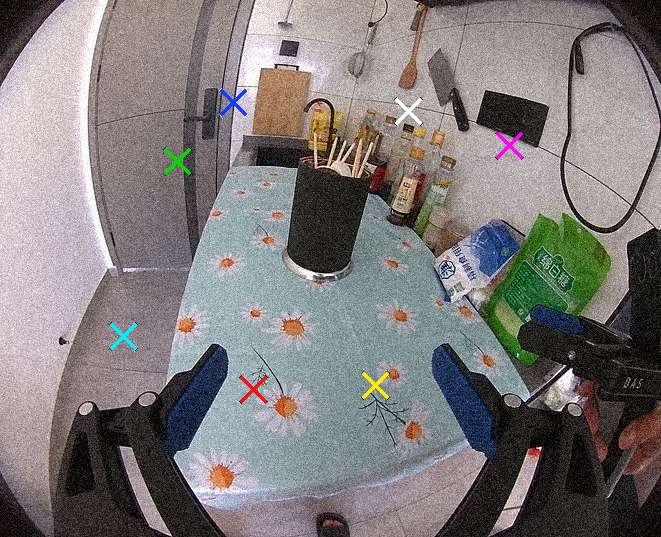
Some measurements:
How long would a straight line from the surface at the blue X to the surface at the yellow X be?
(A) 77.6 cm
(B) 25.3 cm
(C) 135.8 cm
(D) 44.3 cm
C
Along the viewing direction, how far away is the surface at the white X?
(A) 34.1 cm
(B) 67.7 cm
B
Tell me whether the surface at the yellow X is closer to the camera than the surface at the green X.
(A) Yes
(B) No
A
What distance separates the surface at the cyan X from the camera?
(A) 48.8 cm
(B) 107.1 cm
B
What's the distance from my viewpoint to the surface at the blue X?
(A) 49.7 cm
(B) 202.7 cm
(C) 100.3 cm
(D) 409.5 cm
C
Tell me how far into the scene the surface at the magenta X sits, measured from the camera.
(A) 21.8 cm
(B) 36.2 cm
B
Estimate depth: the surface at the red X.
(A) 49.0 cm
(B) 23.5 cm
B
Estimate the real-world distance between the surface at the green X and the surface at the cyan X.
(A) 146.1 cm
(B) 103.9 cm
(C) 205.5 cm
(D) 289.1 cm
B
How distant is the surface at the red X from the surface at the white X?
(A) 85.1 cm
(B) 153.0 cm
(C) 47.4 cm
A
